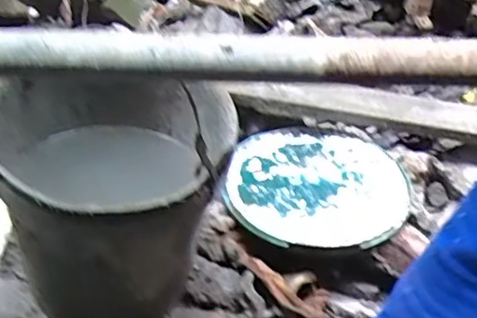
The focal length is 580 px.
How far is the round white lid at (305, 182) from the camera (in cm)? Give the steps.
Opposite edges: (221, 190), (411, 190)
Real size ≈ 32.7 cm
Apparent size = 411 - 221 = 190 px
Distance = focal length × real size / apparent size = 580 × 32.7 / 190 = 99.8 cm
